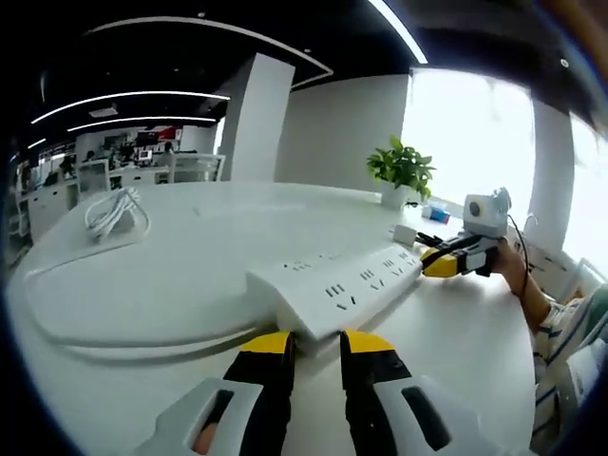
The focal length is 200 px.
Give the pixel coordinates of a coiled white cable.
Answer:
(114, 214)

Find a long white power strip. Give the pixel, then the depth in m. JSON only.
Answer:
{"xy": [342, 280], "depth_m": 0.149}

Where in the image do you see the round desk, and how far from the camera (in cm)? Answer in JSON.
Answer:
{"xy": [189, 284], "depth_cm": 16.7}

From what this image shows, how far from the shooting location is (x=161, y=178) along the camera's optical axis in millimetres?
1623

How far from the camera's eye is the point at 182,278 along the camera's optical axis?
17.2 cm

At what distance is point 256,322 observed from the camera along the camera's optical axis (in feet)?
0.474

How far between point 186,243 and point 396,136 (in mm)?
2656

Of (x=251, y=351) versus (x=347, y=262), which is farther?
(x=347, y=262)

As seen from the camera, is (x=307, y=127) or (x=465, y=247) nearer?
(x=465, y=247)

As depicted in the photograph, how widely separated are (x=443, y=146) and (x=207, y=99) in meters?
4.928

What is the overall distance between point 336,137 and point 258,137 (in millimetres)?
1229

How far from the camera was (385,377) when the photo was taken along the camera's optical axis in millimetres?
60

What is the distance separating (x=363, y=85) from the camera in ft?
7.474

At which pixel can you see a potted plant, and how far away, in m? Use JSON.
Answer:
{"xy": [402, 171], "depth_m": 0.848}

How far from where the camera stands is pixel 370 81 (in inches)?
86.04

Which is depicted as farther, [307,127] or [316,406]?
[307,127]

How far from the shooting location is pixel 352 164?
270.0cm

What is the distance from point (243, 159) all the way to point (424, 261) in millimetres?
3124

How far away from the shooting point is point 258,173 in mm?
3090

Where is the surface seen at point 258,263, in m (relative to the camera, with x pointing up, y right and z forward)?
(-0.029, -0.064, 0.231)

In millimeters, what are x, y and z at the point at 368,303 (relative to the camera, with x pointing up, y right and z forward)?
(-48, 42, 142)
